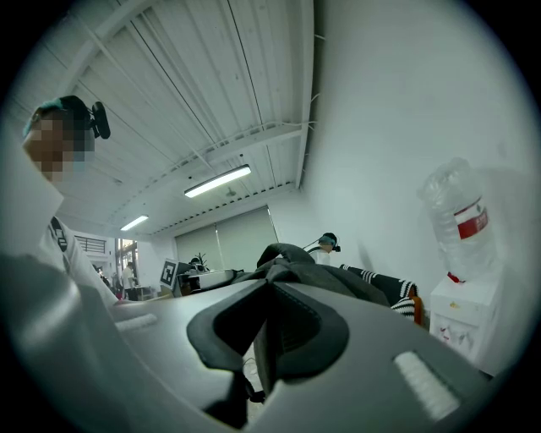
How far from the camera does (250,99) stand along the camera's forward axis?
44.53 inches

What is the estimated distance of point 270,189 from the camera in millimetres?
3375

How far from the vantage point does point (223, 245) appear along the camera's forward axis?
342.6 centimetres

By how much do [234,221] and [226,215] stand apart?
0.940 feet

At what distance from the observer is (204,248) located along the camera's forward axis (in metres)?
3.474

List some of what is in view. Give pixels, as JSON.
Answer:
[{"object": "backpack", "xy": [308, 269]}]

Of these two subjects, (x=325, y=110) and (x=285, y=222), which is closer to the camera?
(x=325, y=110)

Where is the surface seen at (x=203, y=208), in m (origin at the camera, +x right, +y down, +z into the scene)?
(-1.846, -0.233, 3.199)

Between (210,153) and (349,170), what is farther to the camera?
(210,153)

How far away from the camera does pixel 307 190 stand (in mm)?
2915

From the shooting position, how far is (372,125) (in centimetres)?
66.3

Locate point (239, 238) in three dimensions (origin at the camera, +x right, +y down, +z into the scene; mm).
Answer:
(-880, 599, 3412)

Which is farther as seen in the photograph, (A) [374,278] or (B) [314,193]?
(B) [314,193]

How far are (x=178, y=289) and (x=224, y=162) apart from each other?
2137 millimetres

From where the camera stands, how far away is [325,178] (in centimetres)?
180.1

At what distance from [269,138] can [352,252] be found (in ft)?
6.456

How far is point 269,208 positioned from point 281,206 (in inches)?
12.38

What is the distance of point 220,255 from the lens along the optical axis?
3373 millimetres
